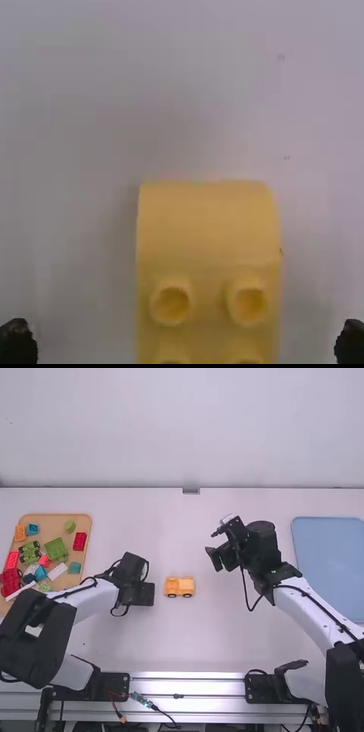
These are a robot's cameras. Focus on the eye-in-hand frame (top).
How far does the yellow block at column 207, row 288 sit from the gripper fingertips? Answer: roughly 1.2 inches
